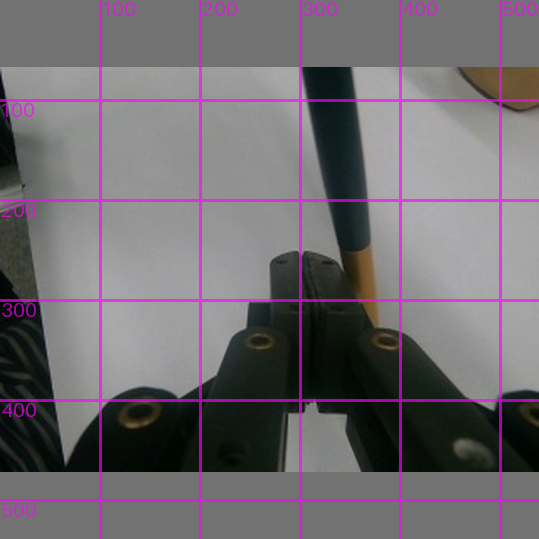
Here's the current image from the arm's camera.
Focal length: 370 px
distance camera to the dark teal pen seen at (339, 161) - 6.9 centimeters
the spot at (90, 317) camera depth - 17.8 centimeters
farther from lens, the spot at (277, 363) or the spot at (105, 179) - the spot at (105, 179)
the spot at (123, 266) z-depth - 19.2 centimeters
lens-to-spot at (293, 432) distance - 14.6 centimeters
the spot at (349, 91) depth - 6.0 centimeters
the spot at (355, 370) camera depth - 7.2 centimeters
